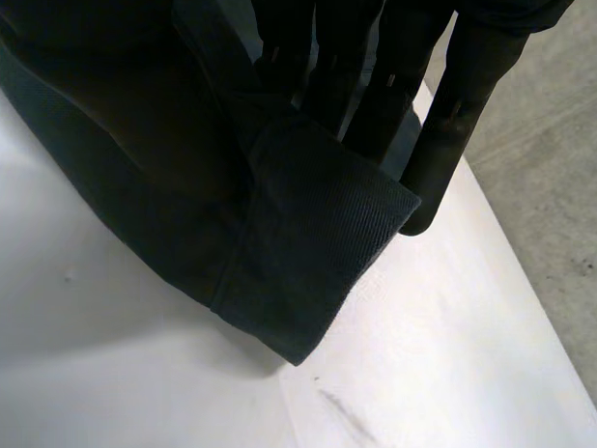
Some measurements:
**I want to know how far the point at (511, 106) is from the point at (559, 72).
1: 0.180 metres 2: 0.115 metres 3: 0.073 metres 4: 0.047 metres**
3

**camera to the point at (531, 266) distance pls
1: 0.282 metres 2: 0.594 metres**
2

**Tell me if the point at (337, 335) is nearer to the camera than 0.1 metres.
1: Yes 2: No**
2

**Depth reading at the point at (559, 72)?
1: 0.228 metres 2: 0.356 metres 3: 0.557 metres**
3

